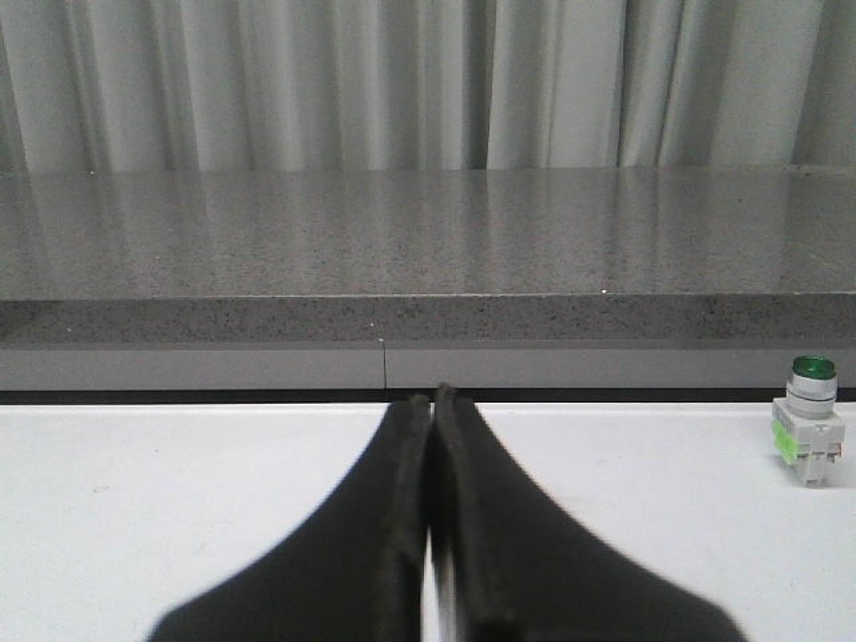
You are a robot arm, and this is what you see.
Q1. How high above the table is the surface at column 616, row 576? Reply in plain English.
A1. It's 8.8 in up.

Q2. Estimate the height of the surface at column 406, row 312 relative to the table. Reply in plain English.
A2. It's 3.2 in up.

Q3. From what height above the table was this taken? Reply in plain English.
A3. It's 10.7 in up.

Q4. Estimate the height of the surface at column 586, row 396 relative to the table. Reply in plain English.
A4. Its height is 0.0 in.

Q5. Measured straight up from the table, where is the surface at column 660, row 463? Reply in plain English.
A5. It's 0.0 in up.

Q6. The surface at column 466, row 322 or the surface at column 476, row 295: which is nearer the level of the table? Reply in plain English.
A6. The surface at column 466, row 322 is lower.

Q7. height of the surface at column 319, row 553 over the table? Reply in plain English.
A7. It's 8.7 in up.

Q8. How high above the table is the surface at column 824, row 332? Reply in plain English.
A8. It's 2.5 in up.

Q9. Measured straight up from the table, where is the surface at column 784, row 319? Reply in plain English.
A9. It's 2.9 in up.

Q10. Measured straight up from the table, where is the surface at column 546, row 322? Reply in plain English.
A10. Its height is 2.9 in.

